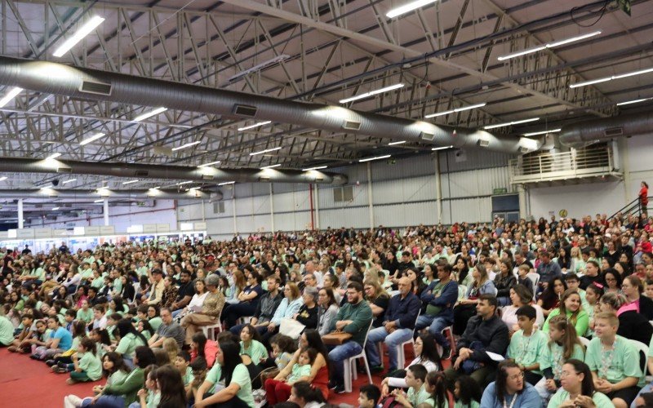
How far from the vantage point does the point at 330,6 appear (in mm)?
8539

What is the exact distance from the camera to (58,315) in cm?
964

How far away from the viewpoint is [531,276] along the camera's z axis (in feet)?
25.7

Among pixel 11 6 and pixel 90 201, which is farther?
pixel 90 201

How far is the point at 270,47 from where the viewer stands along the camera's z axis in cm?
1145

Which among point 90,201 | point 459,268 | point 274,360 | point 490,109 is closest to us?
point 274,360

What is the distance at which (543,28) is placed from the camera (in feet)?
40.2

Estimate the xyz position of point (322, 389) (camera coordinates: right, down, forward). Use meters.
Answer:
(-0.05, 1.88, 5.07)

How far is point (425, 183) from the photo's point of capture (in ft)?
81.4

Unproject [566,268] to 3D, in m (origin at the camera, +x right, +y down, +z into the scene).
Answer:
(4.54, 1.23, 9.48)

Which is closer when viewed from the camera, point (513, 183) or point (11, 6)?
point (11, 6)

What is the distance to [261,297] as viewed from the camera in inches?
316

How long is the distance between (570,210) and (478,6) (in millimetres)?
11793

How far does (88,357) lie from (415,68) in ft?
38.3

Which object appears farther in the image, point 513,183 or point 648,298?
point 513,183

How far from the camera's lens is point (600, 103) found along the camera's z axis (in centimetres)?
1717

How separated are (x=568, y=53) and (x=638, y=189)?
7.44 metres

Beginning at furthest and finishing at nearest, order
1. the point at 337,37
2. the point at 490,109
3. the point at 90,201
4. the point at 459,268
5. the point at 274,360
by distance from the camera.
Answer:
the point at 90,201
the point at 490,109
the point at 337,37
the point at 459,268
the point at 274,360

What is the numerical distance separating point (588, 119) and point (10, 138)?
19.8 meters

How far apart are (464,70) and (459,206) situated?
41.4 ft

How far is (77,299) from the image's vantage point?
1183 centimetres

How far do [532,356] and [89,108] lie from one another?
664 inches

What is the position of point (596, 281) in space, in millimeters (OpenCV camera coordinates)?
(3767, 1088, 7004)
